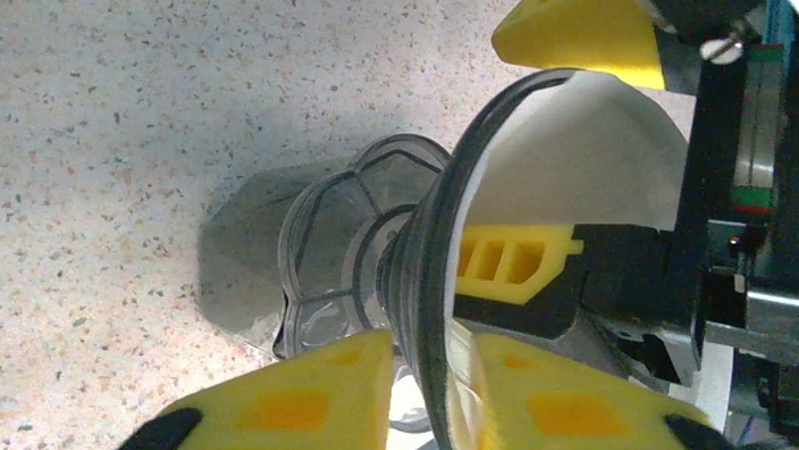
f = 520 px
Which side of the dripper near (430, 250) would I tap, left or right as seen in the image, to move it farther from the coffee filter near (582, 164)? right
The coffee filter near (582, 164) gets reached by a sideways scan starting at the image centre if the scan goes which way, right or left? right
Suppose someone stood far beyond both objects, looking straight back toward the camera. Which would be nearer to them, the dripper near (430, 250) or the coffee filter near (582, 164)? the coffee filter
